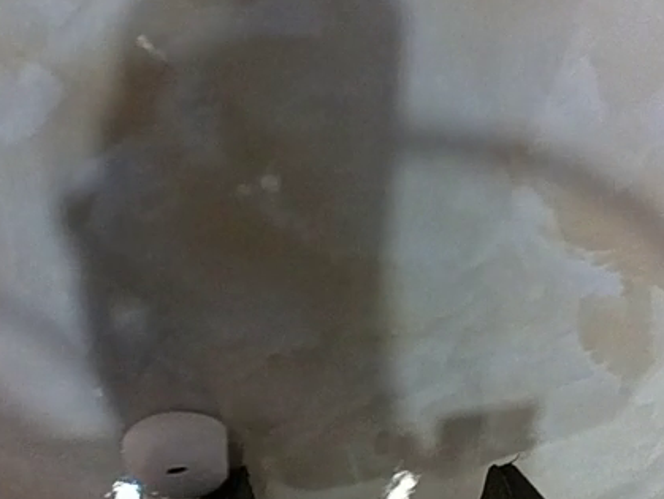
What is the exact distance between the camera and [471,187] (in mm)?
77

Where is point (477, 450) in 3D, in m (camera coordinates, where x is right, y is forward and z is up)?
(0.029, 0.101, -0.041)

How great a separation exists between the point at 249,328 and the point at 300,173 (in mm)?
26

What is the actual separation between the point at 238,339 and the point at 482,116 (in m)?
0.049

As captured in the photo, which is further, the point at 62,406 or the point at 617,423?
the point at 617,423

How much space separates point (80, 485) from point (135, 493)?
0.012 meters

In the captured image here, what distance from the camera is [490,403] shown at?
96mm

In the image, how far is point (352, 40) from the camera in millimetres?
66

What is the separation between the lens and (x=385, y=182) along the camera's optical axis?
75 millimetres

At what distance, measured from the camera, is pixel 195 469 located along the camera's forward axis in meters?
0.085

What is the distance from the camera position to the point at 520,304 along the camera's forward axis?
0.285 feet

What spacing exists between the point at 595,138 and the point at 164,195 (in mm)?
65

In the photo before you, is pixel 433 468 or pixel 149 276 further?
pixel 433 468

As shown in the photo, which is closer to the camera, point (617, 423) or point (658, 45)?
point (658, 45)

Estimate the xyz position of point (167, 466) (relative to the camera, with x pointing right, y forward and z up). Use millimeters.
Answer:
(-28, 84, -37)

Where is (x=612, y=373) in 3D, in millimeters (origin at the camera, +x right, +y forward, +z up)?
(57, 98, -26)

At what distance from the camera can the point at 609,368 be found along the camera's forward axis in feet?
0.319

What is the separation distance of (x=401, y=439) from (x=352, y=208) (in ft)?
0.155

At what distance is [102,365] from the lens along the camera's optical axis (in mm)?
82

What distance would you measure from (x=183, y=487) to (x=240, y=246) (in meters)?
0.045

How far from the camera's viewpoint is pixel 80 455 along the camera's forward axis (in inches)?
3.54
